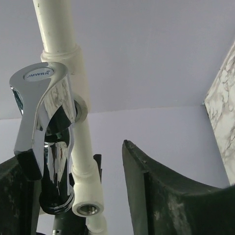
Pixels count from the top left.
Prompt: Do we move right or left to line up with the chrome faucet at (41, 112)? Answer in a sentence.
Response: I'm going with left.

